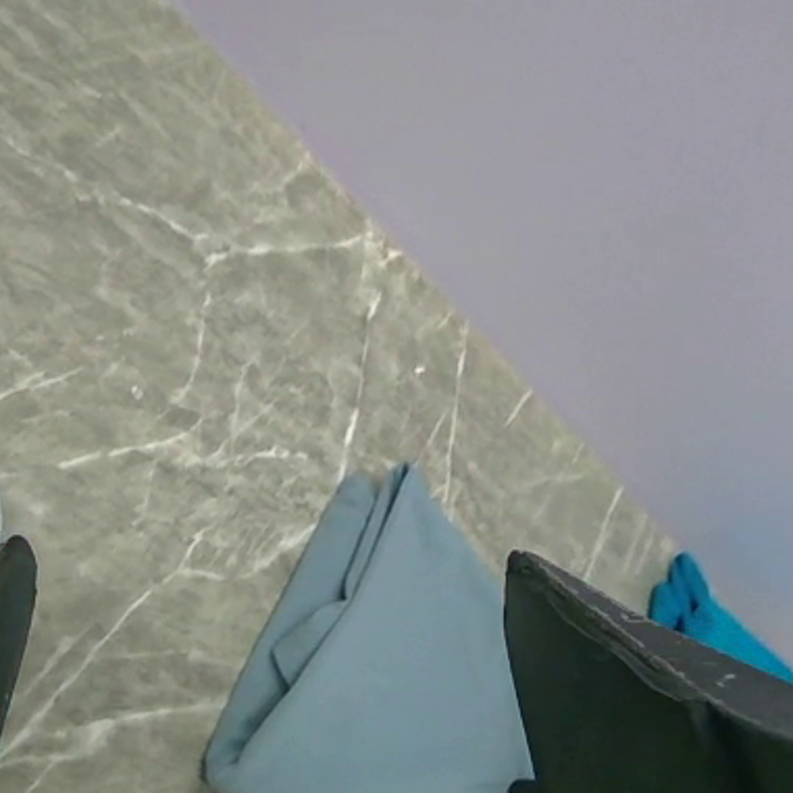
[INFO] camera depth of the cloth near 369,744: 488 millimeters.
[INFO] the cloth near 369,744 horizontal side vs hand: Right.
